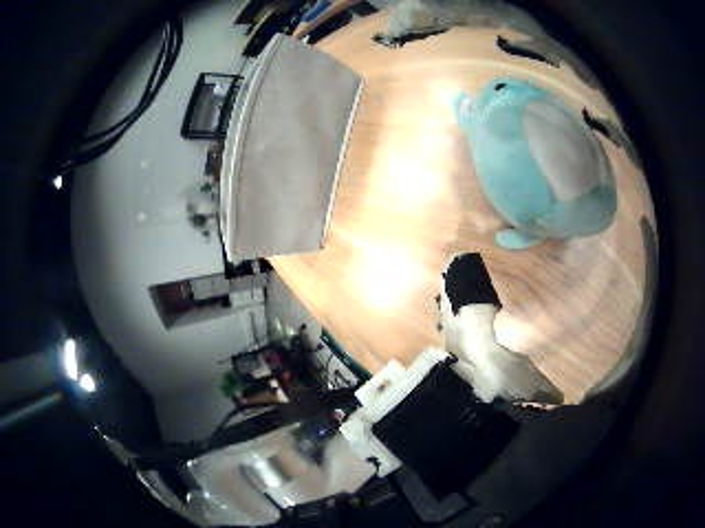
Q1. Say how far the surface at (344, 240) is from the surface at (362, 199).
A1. about 7.2 centimeters

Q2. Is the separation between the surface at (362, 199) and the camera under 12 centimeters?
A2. no

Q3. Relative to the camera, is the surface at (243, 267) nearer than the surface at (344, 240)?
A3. no

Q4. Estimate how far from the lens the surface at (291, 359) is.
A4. about 188.5 centimeters

